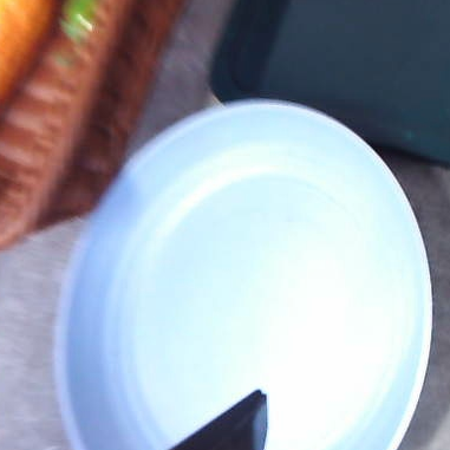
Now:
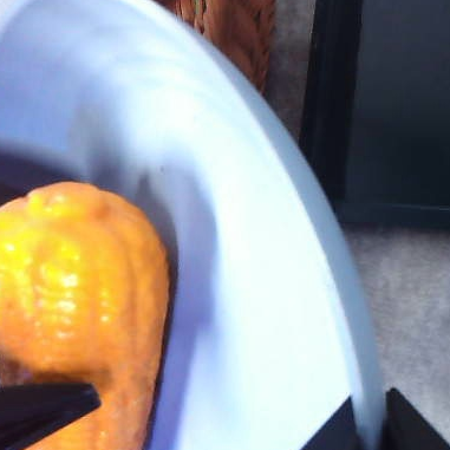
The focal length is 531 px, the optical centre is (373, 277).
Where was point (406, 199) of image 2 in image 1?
[319, 100]
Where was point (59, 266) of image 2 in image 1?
out of view
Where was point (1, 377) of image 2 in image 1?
out of view
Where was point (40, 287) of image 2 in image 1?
out of view
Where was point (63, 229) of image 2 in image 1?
out of view
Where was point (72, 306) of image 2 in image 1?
out of view
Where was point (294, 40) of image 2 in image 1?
out of view
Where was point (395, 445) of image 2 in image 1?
on the gripper
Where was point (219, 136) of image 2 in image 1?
out of view
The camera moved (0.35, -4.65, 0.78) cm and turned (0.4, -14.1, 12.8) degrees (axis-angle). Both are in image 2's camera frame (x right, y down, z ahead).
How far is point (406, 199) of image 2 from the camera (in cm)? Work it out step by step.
Same point in image 1: (319, 100)
Lens distortion: small
Without the rotation = (319, 100) rotated by (-0.4, 14.1, -12.8) degrees = (412, 106)
Shift in y = 106 - 199 = -93 px
Pixels from centre = 106 - 277 = -171 px
Depth = (focal length * move down - pixels from centre * move ahead) / shift = (531 * (-4.65) - (-171) * 0.78) / (-93) = (-2469.15 - (-133.38)) / (-93) = -2335.77 / (-93) = 25.1 cm
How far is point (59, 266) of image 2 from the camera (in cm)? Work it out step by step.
Same point in image 1: out of view, so can't triangulate
Estimated depth ~ 13.4 cm
